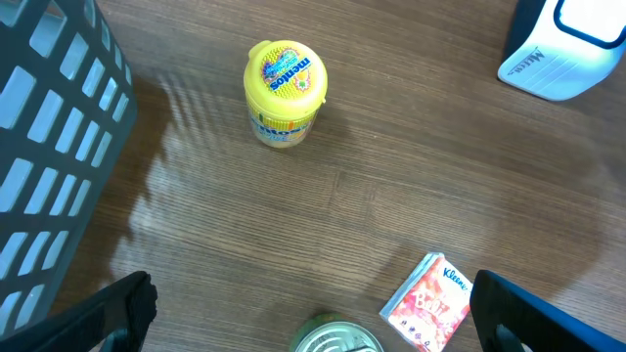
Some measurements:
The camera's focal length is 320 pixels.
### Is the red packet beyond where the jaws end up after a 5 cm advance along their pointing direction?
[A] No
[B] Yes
B

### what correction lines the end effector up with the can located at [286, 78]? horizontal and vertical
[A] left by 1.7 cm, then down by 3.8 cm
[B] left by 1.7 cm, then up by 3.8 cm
B

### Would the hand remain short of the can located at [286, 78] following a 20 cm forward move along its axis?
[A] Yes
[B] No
B

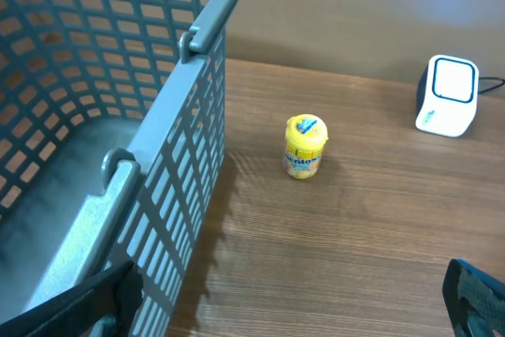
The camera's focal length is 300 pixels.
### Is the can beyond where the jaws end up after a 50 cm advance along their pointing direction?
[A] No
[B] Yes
A

